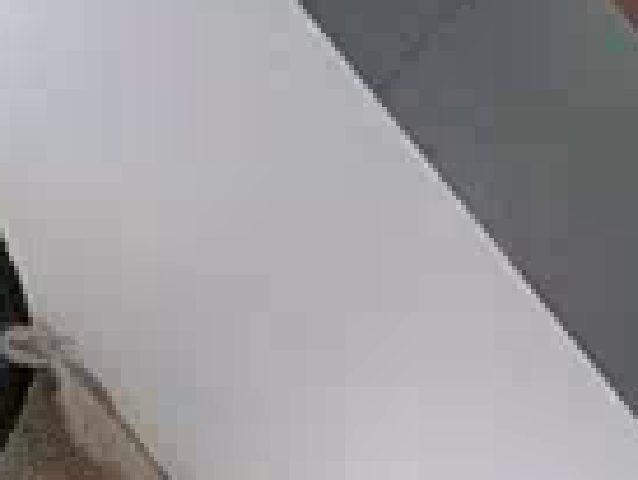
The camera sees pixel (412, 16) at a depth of 1.63 m.
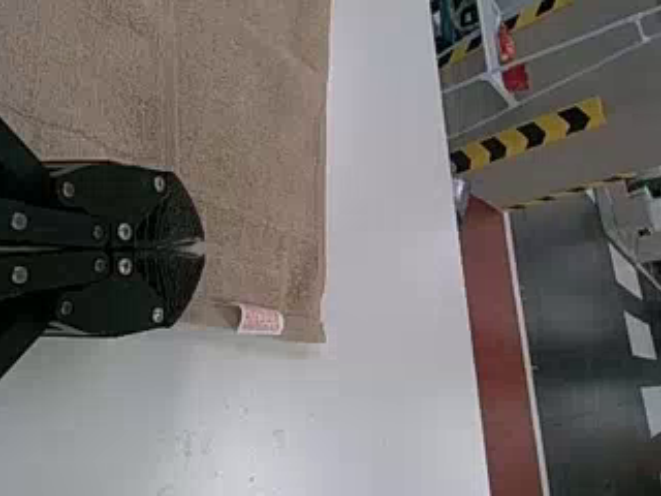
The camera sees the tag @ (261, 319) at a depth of 0.25 m.
